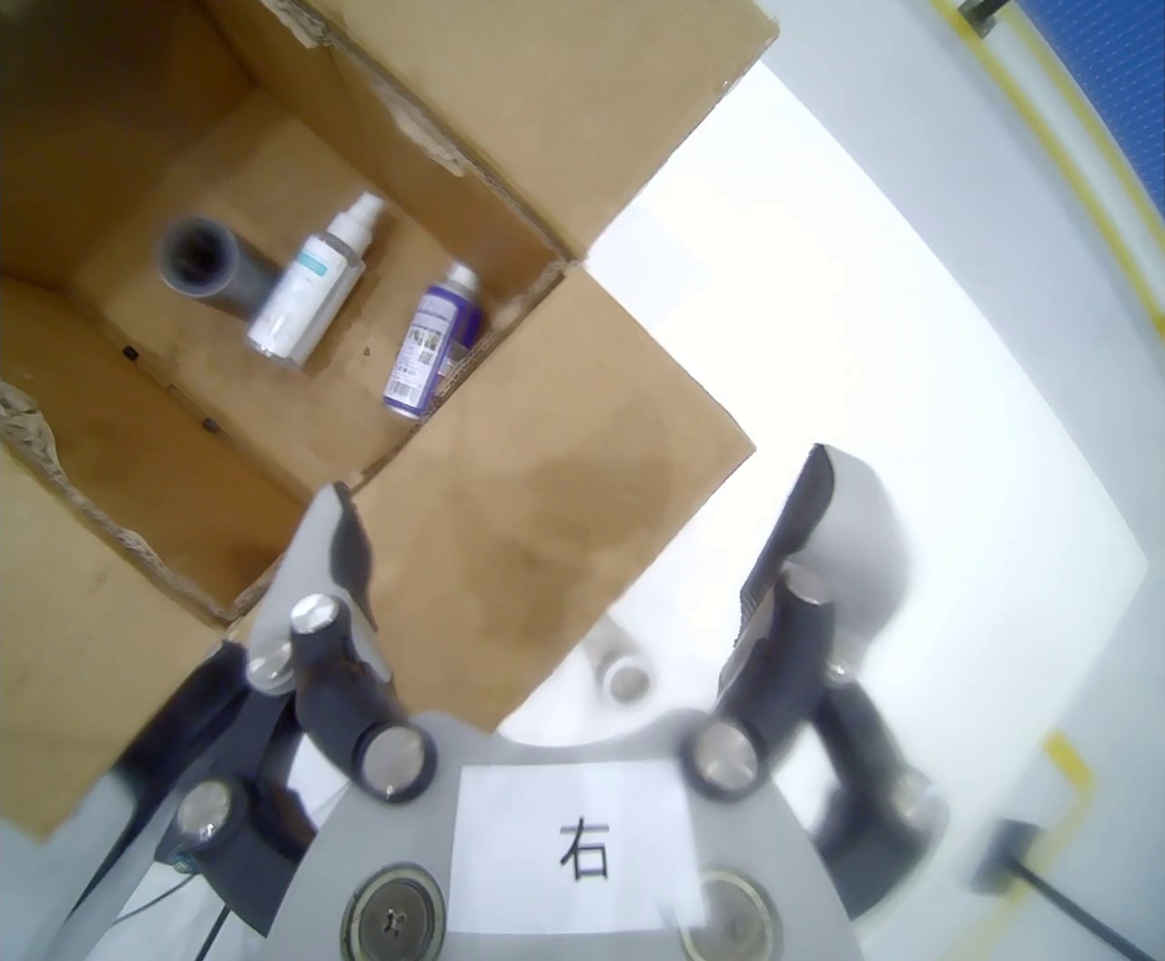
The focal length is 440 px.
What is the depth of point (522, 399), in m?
0.20
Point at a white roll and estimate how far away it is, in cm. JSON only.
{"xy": [623, 668], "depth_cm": 37.8}
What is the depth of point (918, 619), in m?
0.42
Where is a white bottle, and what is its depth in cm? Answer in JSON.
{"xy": [304, 292], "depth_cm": 29.5}
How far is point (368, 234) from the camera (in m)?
0.31
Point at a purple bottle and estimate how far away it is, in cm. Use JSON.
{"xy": [433, 340], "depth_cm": 30.2}
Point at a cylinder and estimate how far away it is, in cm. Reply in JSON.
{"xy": [205, 262], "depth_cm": 27.5}
